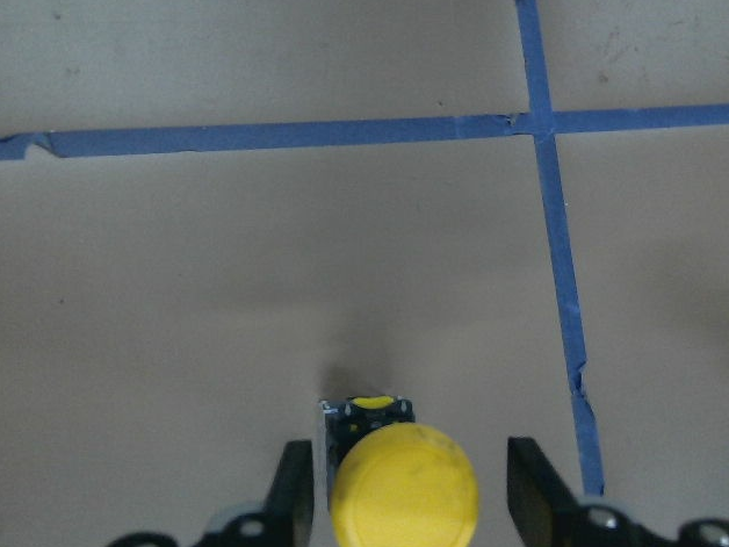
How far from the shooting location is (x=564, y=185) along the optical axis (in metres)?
0.235

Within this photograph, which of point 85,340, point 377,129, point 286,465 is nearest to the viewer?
point 286,465

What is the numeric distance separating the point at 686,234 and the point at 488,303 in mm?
102

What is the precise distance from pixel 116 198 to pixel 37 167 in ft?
0.096

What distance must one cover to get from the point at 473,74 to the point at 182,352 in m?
0.165

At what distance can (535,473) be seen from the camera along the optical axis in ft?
0.427

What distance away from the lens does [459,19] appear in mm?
234

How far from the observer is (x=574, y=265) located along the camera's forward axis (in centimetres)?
23.2

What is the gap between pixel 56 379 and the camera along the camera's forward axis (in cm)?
19.2

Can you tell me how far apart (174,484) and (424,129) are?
0.169 m

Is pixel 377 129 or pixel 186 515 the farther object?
pixel 377 129

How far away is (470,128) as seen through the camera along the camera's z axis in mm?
230

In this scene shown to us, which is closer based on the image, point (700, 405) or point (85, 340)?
point (85, 340)

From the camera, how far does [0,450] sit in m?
0.187

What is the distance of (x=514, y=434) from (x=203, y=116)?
6.99 inches

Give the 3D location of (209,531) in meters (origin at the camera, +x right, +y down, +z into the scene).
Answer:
(-0.032, 0.054, 0.113)

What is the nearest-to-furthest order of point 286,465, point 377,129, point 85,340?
1. point 286,465
2. point 85,340
3. point 377,129

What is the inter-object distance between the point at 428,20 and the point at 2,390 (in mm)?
219

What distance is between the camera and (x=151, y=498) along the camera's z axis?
0.638ft

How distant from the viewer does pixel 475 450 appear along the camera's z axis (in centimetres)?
21.7

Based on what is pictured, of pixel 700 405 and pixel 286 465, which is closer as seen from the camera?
pixel 286 465

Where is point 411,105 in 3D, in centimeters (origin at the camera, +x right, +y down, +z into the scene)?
(2.0, -7.1, 22.6)

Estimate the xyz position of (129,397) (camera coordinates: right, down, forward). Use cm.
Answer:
(-8.5, 4.5, 19.6)
